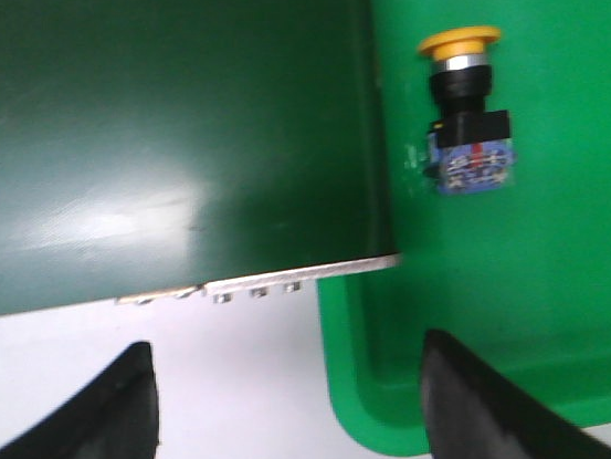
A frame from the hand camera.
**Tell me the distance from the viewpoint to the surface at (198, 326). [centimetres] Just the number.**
27.1

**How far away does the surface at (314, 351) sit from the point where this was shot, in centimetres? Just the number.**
27.5

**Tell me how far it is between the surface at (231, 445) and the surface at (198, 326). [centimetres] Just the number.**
6.1

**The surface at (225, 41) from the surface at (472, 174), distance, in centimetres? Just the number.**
12.9

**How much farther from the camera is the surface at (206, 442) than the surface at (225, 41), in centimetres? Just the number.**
6.2

